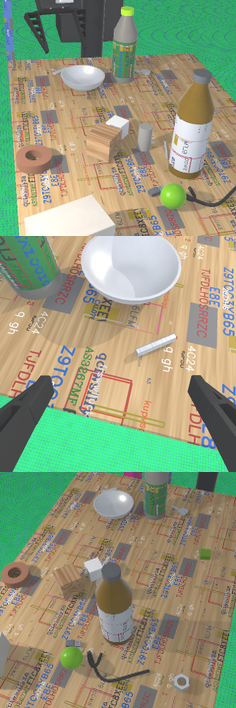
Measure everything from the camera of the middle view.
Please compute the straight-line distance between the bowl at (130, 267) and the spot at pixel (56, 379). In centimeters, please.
15.8

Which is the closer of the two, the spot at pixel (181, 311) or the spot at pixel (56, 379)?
spot at pixel (56, 379)

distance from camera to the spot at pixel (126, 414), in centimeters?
14.2

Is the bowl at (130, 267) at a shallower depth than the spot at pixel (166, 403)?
No.

